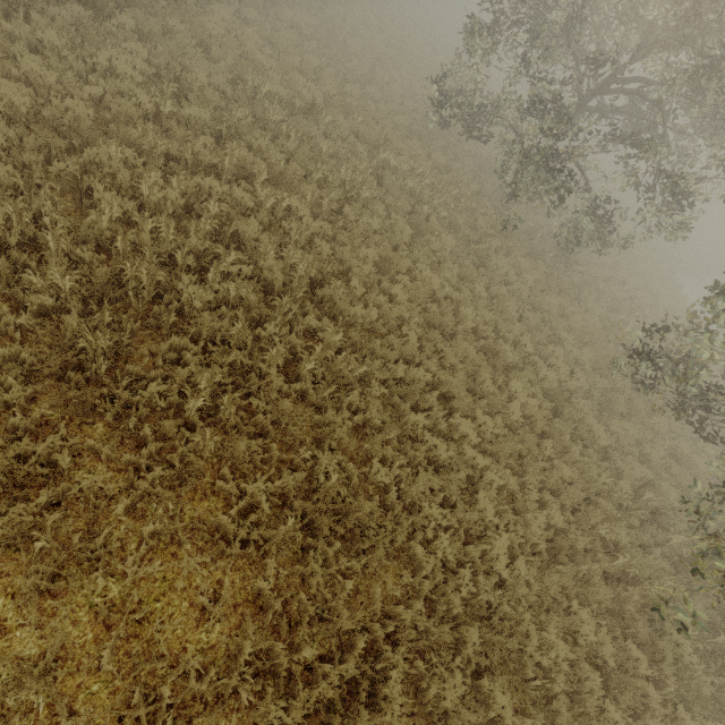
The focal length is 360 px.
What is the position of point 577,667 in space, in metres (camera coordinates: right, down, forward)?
(3.50, 4.98, 5.91)

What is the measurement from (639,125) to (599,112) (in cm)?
171

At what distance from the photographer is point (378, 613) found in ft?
16.1

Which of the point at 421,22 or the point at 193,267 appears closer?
the point at 193,267

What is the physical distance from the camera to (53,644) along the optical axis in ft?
10.6

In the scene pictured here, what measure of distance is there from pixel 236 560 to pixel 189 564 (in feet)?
1.89

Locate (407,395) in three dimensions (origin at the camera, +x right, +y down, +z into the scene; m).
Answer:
(0.91, 0.68, 7.35)

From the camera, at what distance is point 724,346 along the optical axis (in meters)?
7.70

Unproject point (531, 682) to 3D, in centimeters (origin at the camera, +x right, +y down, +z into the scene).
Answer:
(252, 477, 540)

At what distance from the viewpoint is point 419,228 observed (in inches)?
440

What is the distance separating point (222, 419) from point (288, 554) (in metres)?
2.12

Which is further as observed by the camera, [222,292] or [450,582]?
[222,292]

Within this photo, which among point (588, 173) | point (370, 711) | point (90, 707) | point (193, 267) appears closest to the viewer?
point (90, 707)

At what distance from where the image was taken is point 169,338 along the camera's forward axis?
573 centimetres

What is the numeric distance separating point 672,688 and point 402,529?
5.98 metres

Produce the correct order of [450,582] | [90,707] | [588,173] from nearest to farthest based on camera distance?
[90,707] → [450,582] → [588,173]

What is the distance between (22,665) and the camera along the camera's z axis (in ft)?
10.5

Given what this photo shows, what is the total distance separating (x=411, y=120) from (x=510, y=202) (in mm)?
5971

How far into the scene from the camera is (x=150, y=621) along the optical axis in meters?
3.90

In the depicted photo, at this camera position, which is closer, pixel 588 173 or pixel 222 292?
pixel 222 292

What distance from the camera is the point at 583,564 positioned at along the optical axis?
7270 mm

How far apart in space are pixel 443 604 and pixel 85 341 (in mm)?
6124

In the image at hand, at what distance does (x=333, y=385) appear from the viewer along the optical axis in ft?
19.4
